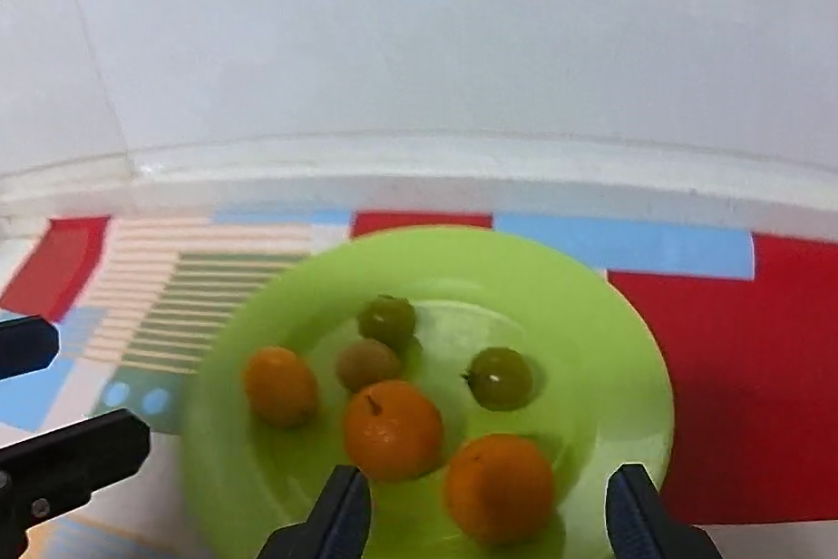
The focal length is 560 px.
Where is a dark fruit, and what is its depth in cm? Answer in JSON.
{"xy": [502, 380], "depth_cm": 23.0}
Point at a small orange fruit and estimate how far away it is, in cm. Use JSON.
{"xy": [280, 384], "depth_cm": 22.4}
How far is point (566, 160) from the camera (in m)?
0.307
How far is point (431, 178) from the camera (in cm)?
31.2
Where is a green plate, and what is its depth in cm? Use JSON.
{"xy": [598, 413], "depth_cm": 23.1}
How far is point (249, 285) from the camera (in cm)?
30.8
